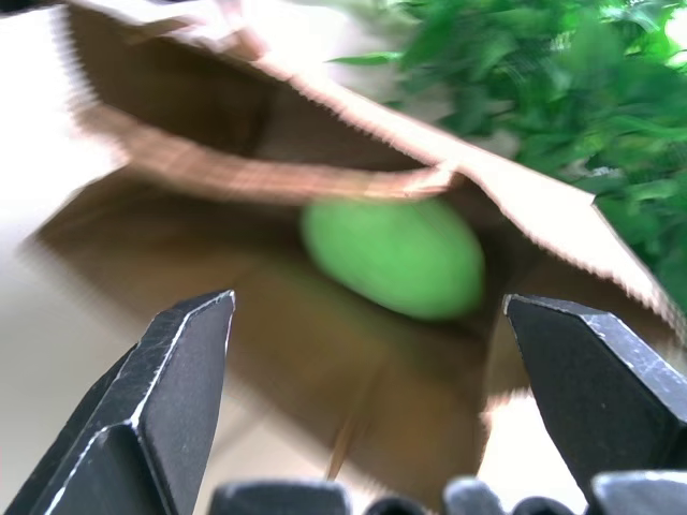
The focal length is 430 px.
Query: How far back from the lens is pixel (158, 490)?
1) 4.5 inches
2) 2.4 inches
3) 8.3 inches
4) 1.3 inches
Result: 2
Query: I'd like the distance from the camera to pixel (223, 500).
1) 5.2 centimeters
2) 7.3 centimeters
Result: 1
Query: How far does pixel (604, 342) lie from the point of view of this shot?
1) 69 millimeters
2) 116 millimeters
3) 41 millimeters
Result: 1
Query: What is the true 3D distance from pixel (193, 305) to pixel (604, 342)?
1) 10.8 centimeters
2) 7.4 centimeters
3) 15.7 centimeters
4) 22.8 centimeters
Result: 2
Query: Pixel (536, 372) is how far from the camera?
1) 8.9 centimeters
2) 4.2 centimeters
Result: 1
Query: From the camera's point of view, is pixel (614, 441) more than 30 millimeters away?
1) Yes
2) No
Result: 1
